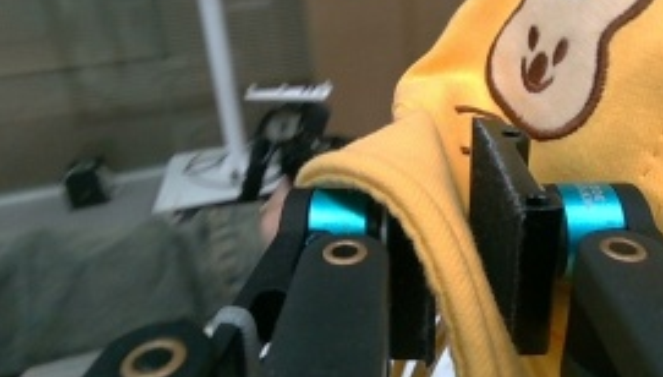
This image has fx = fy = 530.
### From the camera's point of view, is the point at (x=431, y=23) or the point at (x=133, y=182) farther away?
The point at (x=133, y=182).

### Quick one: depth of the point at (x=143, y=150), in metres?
2.55 metres.

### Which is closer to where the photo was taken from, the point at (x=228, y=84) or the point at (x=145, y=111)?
The point at (x=228, y=84).

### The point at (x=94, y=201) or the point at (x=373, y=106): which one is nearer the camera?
The point at (x=373, y=106).

